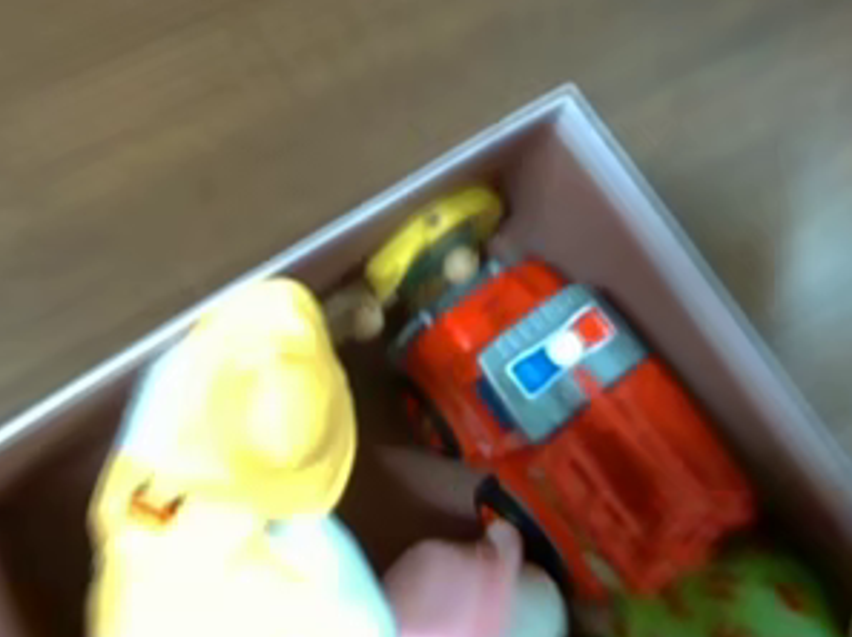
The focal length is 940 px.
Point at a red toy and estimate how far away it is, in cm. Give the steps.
Location: (552, 403)
Edge pixels: (481, 469), (625, 325)
Size in the image = √((625 - 481)² + (469 - 325)²) = 204 px
Physical size ≈ 5.8 cm
Depth = focal length · physical size / size in the image = 940 · 5.8 / 204 = 26.7 cm
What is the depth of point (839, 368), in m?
0.339
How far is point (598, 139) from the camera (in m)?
0.245
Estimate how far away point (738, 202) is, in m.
0.349
